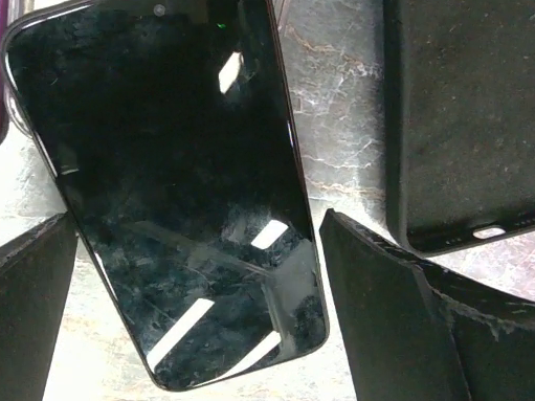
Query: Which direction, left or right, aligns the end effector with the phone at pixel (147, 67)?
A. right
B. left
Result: B
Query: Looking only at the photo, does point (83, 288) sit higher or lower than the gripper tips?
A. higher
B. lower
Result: B
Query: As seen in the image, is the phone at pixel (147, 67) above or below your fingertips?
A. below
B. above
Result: B
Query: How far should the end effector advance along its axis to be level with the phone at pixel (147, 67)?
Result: 1.9 centimetres
